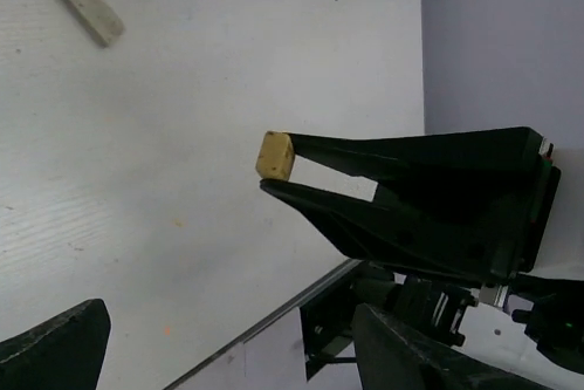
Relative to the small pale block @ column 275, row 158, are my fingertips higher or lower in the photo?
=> lower
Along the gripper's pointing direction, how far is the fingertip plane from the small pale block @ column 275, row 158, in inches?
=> about 4 inches
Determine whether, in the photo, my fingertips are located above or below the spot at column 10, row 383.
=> above
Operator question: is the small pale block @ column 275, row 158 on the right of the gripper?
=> yes
